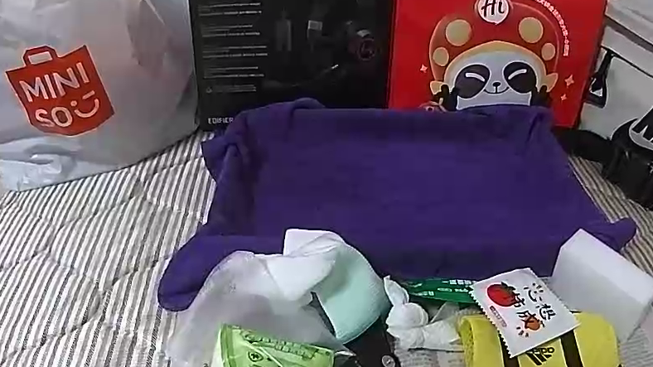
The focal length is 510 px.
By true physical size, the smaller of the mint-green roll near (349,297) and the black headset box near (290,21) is the mint-green roll.
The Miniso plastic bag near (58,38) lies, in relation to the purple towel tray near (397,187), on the left side of it in the image.
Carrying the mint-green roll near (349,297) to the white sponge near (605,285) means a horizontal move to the right in the frame.
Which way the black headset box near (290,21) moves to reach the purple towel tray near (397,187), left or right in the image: right.
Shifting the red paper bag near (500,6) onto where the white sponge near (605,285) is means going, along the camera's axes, 2.7 centimetres right, 27.3 centimetres down and 13.9 centimetres back.
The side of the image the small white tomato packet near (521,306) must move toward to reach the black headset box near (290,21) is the left.
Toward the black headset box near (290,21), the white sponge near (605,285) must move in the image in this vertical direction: up.
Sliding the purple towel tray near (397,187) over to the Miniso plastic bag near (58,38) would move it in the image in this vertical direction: up.
